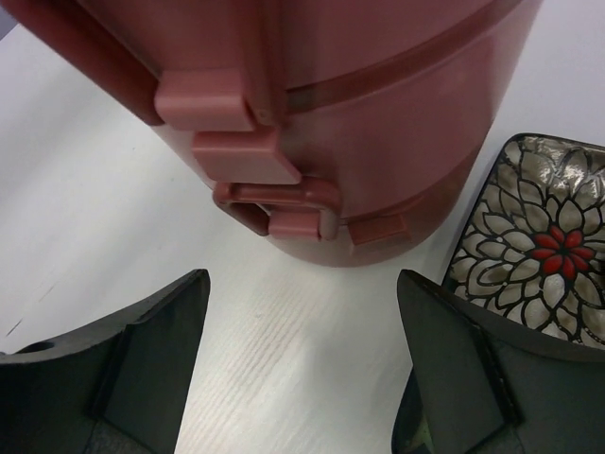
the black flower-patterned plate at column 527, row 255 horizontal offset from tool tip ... right by 0.121 m
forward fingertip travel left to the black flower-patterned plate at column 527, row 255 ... 0.035 m
